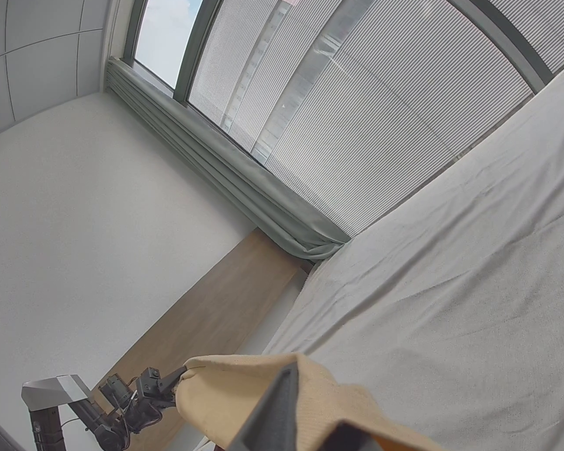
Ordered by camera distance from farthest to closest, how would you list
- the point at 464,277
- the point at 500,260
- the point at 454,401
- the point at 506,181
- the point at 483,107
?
the point at 483,107
the point at 506,181
the point at 464,277
the point at 500,260
the point at 454,401

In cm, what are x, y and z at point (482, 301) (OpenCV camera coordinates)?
(32.0, 11.7, 26.7)

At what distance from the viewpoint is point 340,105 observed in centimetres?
109.0

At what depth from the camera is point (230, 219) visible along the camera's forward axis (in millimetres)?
1535

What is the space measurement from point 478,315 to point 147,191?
1668mm

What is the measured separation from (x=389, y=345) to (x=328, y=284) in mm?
615

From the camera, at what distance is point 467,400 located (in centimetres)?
17.4

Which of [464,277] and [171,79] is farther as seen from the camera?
[171,79]

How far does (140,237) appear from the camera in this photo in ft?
3.888

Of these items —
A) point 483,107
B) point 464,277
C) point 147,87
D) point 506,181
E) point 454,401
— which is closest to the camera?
point 454,401

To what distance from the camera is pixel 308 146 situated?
4.264ft

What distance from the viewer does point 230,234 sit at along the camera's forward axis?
1470mm

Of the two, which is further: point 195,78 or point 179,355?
point 195,78

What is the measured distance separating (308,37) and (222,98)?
0.700 m

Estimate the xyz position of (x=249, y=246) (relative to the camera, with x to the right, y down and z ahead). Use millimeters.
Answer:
(-204, 129, 1413)

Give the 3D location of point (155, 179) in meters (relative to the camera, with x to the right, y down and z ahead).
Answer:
(-0.870, -0.327, 1.458)

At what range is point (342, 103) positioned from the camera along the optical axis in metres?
1.079

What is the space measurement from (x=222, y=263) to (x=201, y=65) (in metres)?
1.356

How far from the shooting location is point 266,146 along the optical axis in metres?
1.447

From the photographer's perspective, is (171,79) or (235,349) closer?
(235,349)

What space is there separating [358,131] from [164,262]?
1252 mm

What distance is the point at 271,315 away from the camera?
1.260 m

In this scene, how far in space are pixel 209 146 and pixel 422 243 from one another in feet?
4.355
